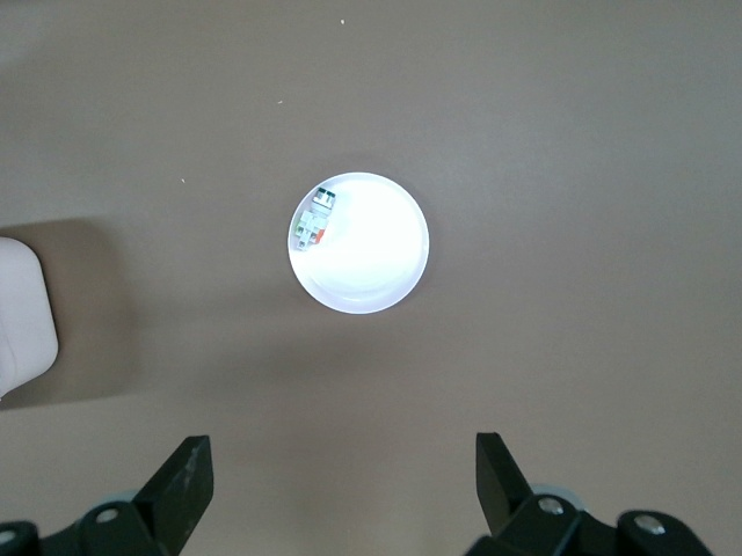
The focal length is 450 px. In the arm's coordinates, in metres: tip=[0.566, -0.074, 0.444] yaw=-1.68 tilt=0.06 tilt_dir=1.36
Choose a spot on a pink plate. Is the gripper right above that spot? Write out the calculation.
Pink plate: at (378, 261)
Spot straight below the gripper: (382, 287)
Error right in the image ≈ -0.005 m
Error up in the image ≈ 0.036 m
Image right, in the arm's axes = (cos(yaw), sin(yaw)) = (cos(-1.68), sin(-1.68)) = (-0.109, -0.994)
Image up, in the arm's axes = (-sin(yaw), cos(yaw)) = (0.994, -0.109)
Move = error right × image right + error up × image up = -0.005 × (-0.109, -0.994) + 0.036 × (0.994, -0.109) = (0.036, 0.001) m
Goal = tip + move = (0.566, -0.074) + (0.036, 0.001) = (0.602, -0.073) m
Distance to move = √(0.036² + 0.001²) = 0.036 m
Lined up (within 0.02 m)? 0.036 ≥ 0.02, so no
